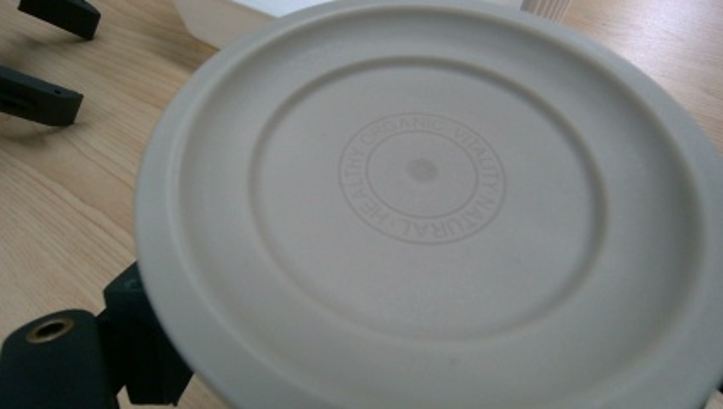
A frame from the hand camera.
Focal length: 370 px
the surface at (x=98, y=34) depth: 0.272 m
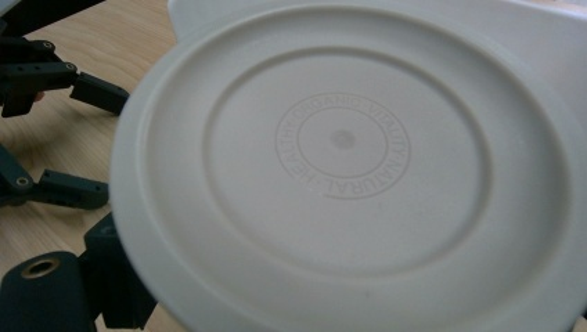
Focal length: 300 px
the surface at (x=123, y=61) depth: 0.319 m
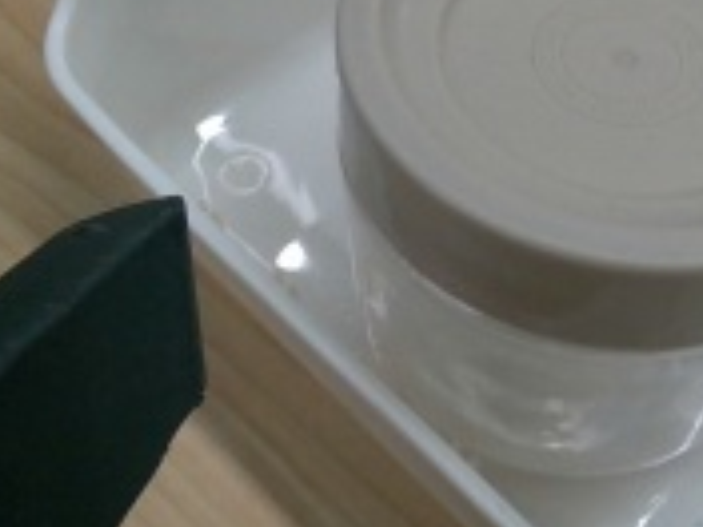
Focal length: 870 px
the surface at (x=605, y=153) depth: 0.107 m
